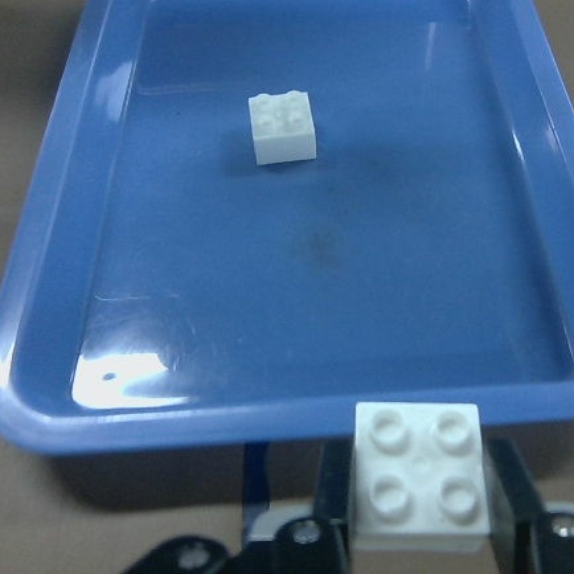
width (the white block near (418, 478)) (cm) ... 3
the white block near (418, 478) depth from viewpoint (cm) ... 14
